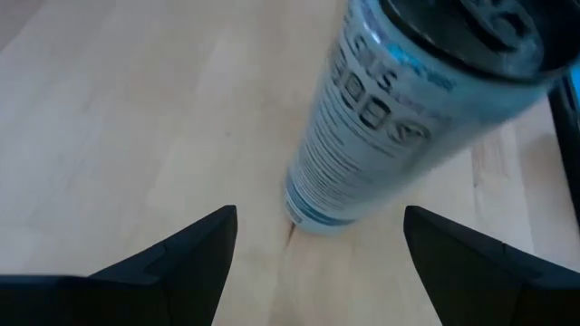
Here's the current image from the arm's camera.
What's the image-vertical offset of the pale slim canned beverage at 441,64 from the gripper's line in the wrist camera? 5.4 centimetres up
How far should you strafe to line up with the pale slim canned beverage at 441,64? 2.4 centimetres to the right
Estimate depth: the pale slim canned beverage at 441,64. 6.6 centimetres
